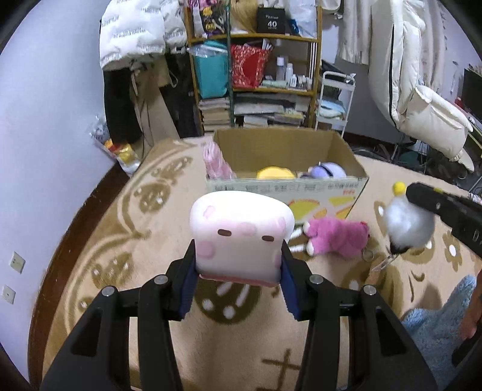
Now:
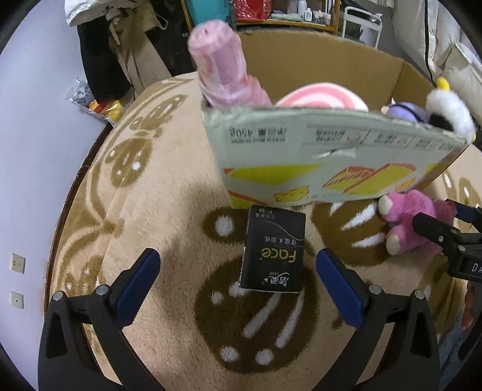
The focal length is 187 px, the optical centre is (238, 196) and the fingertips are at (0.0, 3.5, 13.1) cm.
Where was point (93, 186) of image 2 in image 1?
[124, 209]
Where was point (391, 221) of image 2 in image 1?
[310, 236]
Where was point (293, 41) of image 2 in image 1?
[256, 131]
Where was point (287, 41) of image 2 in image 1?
[252, 132]
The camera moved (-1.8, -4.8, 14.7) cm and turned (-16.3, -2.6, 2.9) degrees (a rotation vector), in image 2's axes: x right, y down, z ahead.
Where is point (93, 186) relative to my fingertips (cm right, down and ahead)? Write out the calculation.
Same point in image 1: (124, 209)
Lens distortion: too large to triangulate
Depth ≈ 22.6 cm
Right of the camera ≈ -22.6 cm
Down from the camera ≈ -1.5 cm
From the fingertips = (right, down, depth) − fingertips = (-22.6, -1.5, 22.6) − (0.0, 3.5, 13.1) = (-22.6, -5.0, 9.5) cm
Is that point where the fingertips would close? no
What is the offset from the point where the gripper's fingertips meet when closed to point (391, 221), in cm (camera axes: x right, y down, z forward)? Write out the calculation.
Same point in image 1: (310, 236)
Lens distortion: too large to triangulate
Depth ≈ 13.8 cm
Right of the camera ≈ 15.3 cm
Down from the camera ≈ 2.5 cm
From the fingertips = (right, down, depth) − fingertips = (15.3, 2.5, 13.8) − (0.0, 3.5, 13.1) = (15.3, -1.0, 0.7) cm
Is that point where the fingertips would close? no
